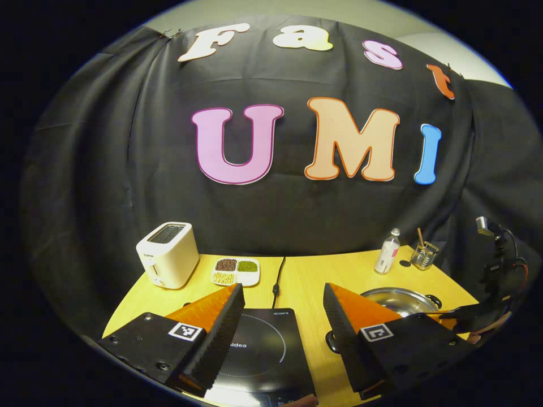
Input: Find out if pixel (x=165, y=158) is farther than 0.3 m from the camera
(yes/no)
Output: Yes
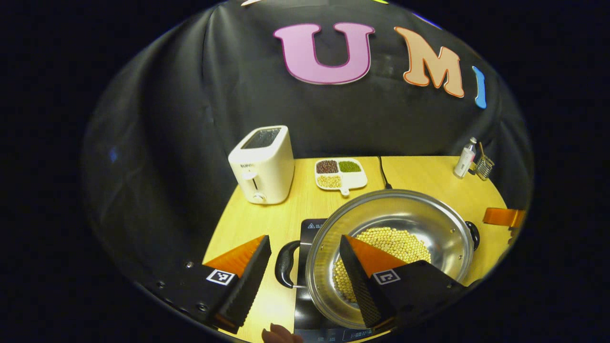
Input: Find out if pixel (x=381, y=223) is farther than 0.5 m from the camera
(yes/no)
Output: No
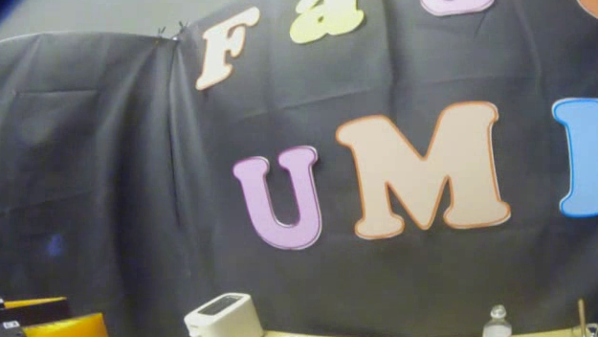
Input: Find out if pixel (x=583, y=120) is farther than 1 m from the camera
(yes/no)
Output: No
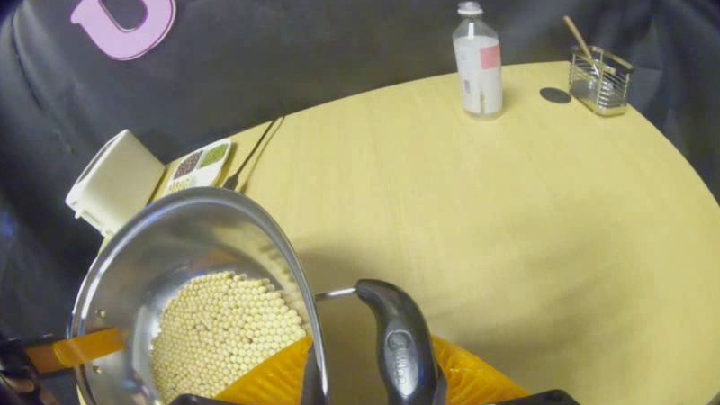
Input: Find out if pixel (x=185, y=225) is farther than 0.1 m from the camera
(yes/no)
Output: Yes
